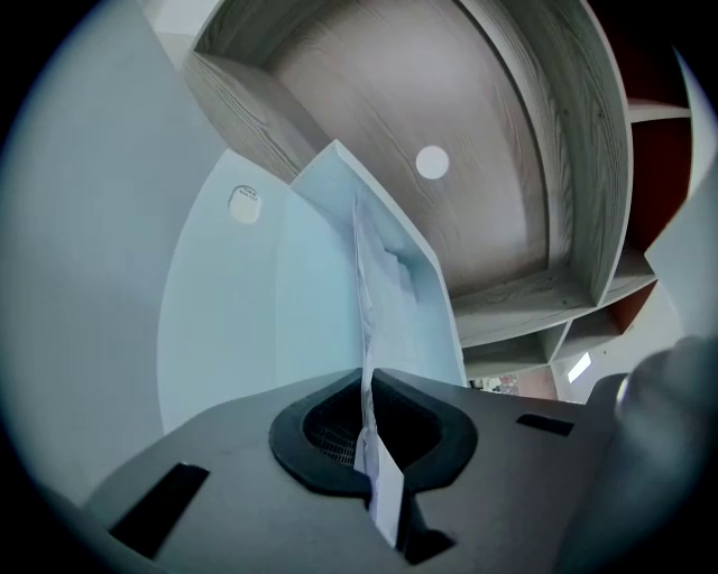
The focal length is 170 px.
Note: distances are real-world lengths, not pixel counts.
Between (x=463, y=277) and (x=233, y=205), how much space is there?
39.6 centimetres

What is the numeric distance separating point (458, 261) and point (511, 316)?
157 millimetres

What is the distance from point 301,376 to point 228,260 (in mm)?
76

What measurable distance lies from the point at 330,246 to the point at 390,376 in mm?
109

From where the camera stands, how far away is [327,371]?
11.1 cm

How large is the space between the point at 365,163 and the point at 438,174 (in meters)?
0.11

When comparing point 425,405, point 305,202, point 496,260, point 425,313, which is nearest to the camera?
point 425,405

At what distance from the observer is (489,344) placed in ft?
1.53

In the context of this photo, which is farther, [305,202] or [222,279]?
[305,202]

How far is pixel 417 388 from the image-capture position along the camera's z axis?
7.8 cm

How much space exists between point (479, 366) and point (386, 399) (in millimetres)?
545

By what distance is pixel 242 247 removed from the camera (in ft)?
0.27

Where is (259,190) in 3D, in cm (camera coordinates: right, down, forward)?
(-7.1, -6.7, 9.7)

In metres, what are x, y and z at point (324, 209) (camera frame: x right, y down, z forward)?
(-0.034, -0.068, 0.139)

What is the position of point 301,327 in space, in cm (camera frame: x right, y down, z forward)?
(-3.8, 2.6, 10.0)

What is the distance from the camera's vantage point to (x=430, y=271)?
0.23 metres

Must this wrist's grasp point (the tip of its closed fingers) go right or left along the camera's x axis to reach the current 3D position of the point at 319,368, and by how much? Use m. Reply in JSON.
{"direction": "left", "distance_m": 0.037}

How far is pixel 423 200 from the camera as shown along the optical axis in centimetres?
25.3

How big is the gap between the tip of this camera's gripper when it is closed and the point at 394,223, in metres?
0.13

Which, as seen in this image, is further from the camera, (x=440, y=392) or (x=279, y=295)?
(x=279, y=295)

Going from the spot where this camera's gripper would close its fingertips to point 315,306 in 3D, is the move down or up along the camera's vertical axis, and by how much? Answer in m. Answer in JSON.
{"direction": "up", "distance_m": 0.040}

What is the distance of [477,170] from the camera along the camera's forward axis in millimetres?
198

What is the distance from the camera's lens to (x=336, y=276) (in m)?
0.14

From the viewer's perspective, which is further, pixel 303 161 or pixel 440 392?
pixel 303 161

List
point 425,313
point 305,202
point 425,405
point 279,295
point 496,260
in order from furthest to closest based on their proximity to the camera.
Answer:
point 496,260 → point 425,313 → point 305,202 → point 279,295 → point 425,405

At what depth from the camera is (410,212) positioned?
27.3 centimetres

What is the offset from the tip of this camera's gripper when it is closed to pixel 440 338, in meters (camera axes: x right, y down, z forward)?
(0.096, 0.016, 0.103)
